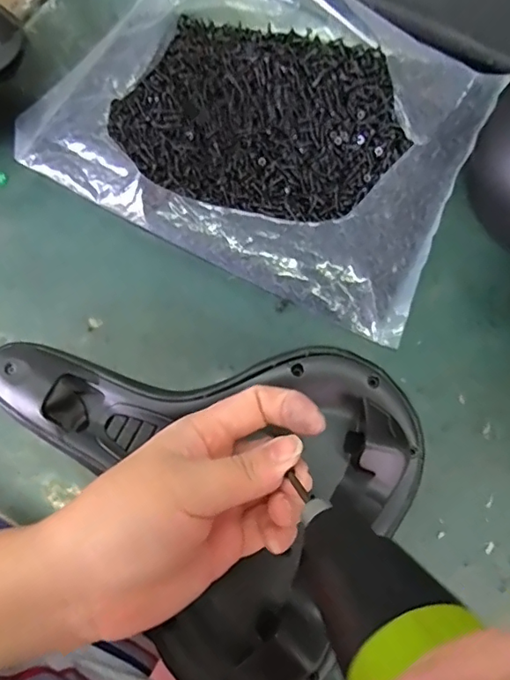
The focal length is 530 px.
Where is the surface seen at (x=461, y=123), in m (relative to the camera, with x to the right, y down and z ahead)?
(0.149, -0.155, 0.408)

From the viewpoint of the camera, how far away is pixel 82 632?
19.8cm

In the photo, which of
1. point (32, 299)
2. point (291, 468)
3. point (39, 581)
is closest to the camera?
point (39, 581)

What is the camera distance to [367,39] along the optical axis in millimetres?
443

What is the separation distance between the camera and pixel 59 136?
39.1cm

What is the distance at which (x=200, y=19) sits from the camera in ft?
1.431

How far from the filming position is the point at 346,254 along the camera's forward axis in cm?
37.6

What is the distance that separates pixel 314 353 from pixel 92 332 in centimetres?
16.0

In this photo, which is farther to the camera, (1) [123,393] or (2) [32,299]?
(2) [32,299]

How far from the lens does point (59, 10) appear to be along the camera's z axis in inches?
17.45

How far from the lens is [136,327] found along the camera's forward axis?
14.35 inches

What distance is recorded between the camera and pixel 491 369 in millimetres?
372

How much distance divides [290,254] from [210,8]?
22.0 cm

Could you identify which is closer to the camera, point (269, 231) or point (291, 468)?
point (291, 468)

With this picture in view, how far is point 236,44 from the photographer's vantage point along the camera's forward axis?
1.390 ft

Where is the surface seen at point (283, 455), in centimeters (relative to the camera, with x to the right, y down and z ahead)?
(1.2, 5.0, 22.5)

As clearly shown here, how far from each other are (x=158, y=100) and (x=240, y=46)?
0.270 feet

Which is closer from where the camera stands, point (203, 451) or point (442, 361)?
point (203, 451)

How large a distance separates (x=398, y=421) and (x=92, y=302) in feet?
0.720

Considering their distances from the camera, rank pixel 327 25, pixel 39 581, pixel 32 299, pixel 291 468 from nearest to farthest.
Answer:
pixel 39 581
pixel 291 468
pixel 32 299
pixel 327 25

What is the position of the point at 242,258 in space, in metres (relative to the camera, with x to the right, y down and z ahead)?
(-0.009, -0.055, 0.373)

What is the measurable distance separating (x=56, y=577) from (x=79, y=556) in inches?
0.46

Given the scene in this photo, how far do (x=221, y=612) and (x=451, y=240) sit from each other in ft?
0.958
